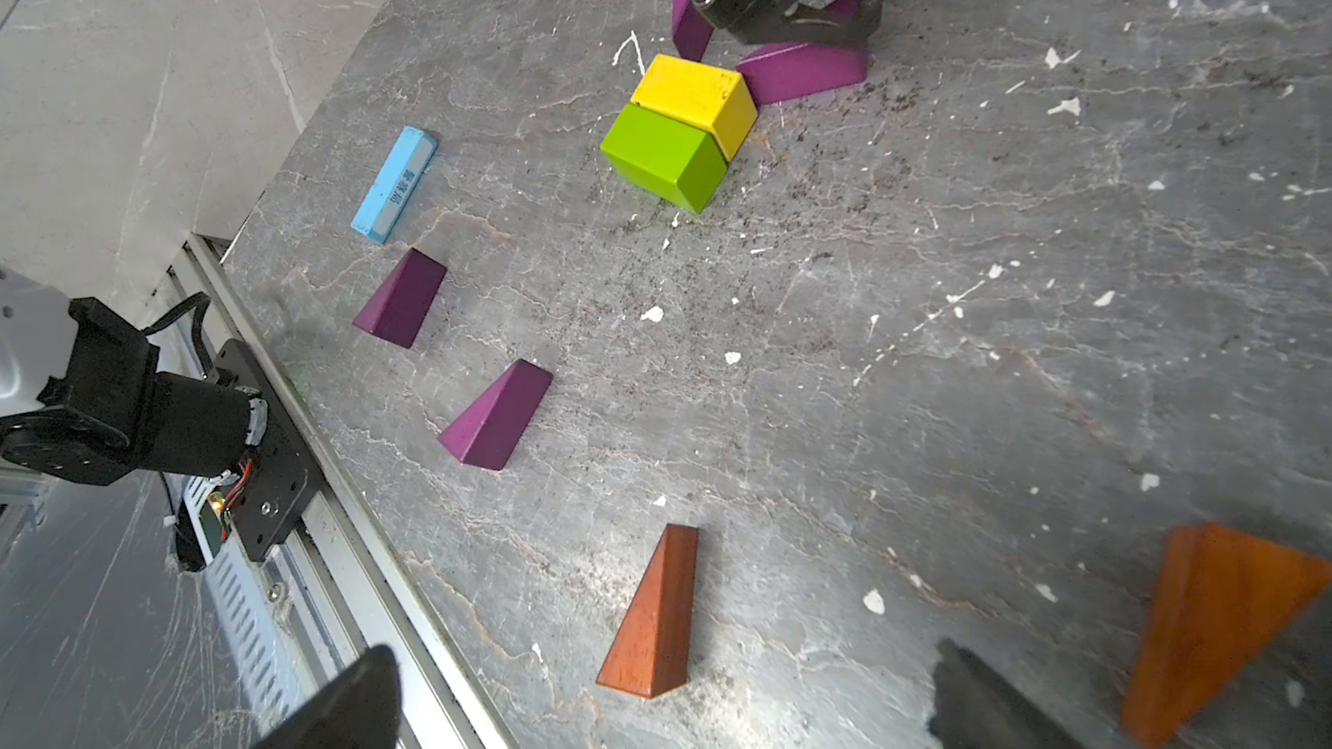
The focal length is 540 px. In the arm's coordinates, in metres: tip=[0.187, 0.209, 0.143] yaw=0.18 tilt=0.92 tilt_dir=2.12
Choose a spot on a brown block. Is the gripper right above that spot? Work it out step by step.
Brown block: at (1236, 585)
Where the gripper would land: (826, 629)
Offset right in the image ≈ 0.114 m
Offset up in the image ≈ 0.015 m
Image right, in the arm's axes = (cos(yaw), sin(yaw)) = (cos(0.18), sin(0.18)) = (0.984, 0.179)
Image up, in the arm's axes = (-sin(yaw), cos(yaw)) = (-0.179, 0.984)
Move = offset right × image right + offset up × image up = 0.114 × (0.984, 0.179) + 0.015 × (-0.179, 0.984) = (0.109, 0.035) m
Target = tip + move = (0.187, 0.209) + (0.109, 0.035) = (0.296, 0.244) m
Distance to move = √(0.109² + 0.035²) = 0.114 m
Lined up (within 0.02 m)? 0.114 ≥ 0.02, so no
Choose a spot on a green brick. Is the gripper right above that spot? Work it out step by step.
Green brick: at (665, 153)
Where the gripper would land: (826, 629)
Offset right in the image ≈ -0.056 m
Offset up in the image ≈ 0.204 m
Image right, in the arm's axes = (cos(yaw), sin(yaw)) = (cos(0.18), sin(0.18)) = (0.984, 0.179)
Image up, in the arm's axes = (-sin(yaw), cos(yaw)) = (-0.179, 0.984)
Move = offset right × image right + offset up × image up = -0.056 × (0.984, 0.179) + 0.204 × (-0.179, 0.984) = (-0.092, 0.191) m
Target = tip + move = (0.187, 0.209) + (-0.092, 0.191) = (0.095, 0.400) m
Distance to move = √((-0.092)² + 0.191²) = 0.212 m
Lined up (within 0.02 m)? 0.212 ≥ 0.02, so no
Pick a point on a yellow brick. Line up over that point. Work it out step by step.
Yellow brick: at (697, 93)
Where the gripper would land: (826, 629)
Offset right in the image ≈ -0.037 m
Offset up in the image ≈ 0.231 m
Image right, in the arm's axes = (cos(yaw), sin(yaw)) = (cos(0.18), sin(0.18)) = (0.984, 0.179)
Image up, in the arm's axes = (-sin(yaw), cos(yaw)) = (-0.179, 0.984)
Move = offset right × image right + offset up × image up = -0.037 × (0.984, 0.179) + 0.231 × (-0.179, 0.984) = (-0.078, 0.221) m
Target = tip + move = (0.187, 0.209) + (-0.078, 0.221) = (0.109, 0.430) m
Distance to move = √((-0.078)² + 0.221²) = 0.234 m
Already lined up (within 0.02 m)? 0.234 ≥ 0.02, so no
